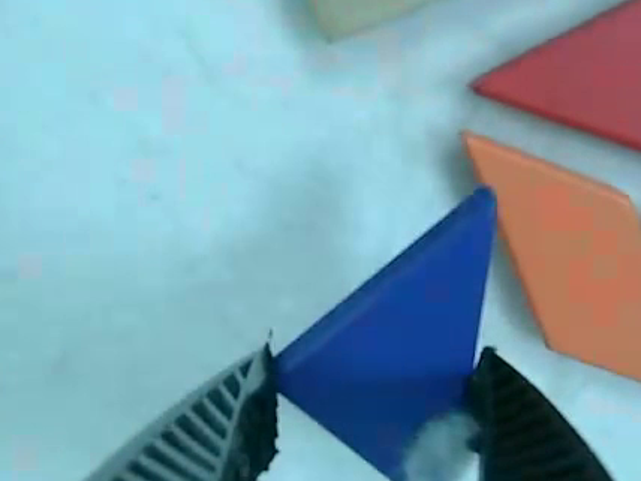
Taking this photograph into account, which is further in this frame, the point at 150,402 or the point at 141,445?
the point at 150,402

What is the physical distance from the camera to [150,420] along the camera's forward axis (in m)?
0.161

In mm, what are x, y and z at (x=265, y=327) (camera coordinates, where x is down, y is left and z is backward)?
(20, 12, -152)

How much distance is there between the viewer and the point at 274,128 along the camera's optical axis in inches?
5.42

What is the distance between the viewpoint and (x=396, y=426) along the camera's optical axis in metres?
0.119

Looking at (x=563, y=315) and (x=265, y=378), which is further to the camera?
(x=563, y=315)

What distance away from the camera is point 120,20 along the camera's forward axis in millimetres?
133

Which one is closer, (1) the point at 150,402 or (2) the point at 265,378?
(2) the point at 265,378

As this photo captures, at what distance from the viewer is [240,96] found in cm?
13.6

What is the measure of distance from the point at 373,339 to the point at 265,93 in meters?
0.055

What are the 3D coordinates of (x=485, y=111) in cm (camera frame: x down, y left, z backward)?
(-2.5, -3.3, -13.4)

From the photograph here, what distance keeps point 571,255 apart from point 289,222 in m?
0.057

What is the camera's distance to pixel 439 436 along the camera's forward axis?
11.9 cm

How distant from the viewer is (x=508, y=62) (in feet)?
0.422

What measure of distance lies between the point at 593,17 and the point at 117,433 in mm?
138

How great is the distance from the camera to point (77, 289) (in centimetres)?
15.2

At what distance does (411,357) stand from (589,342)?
0.046 metres

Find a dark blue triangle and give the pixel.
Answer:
(397, 346)
